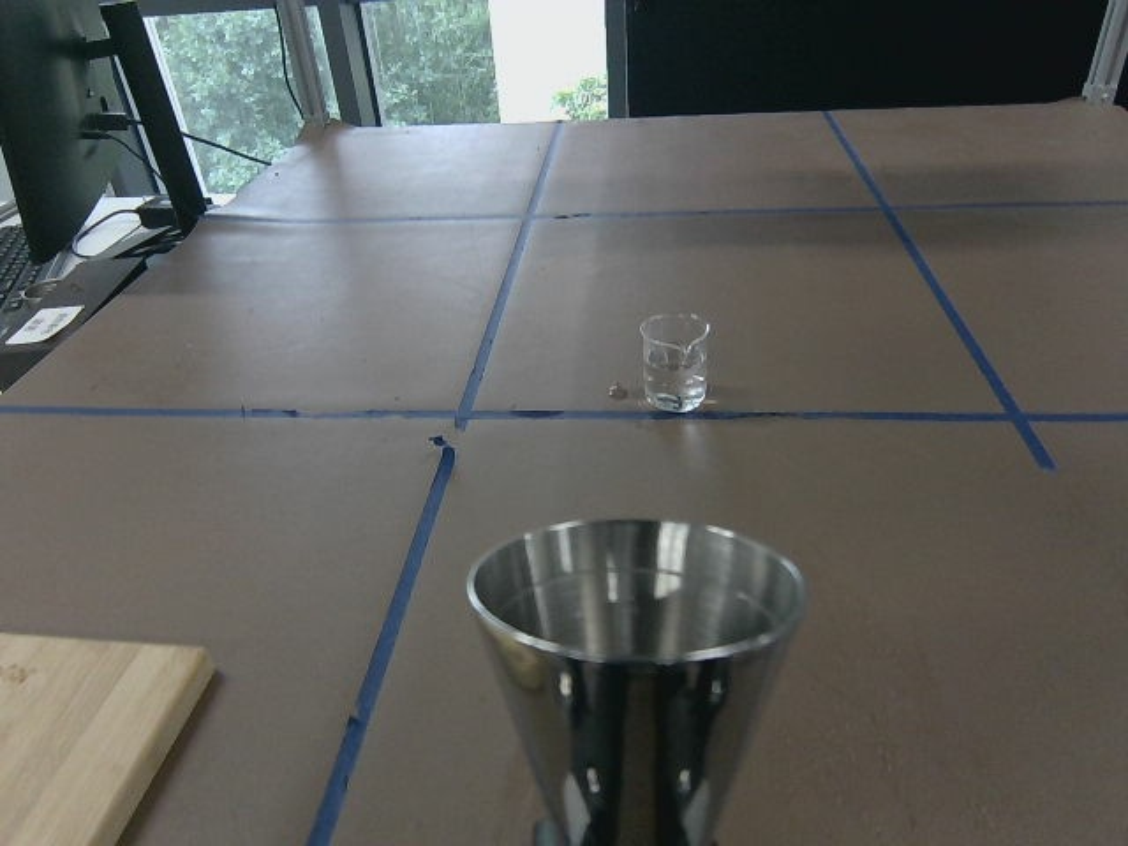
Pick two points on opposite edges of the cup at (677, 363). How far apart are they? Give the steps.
Physical size ~ 4.5 cm
Edges: (644, 363), (705, 363)
Apparent size = 705 - 644 = 61 px
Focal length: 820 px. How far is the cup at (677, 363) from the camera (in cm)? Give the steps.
Depth = focal length * physical size / apparent size = 820 * 4.5 / 61 = 60.5 cm
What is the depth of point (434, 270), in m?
0.843
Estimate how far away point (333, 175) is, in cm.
111.4
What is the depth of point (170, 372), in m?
0.702
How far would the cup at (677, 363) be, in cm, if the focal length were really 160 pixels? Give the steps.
Depth = focal length * physical size / apparent size = 160 * 4.5 / 61 = 11.8 cm
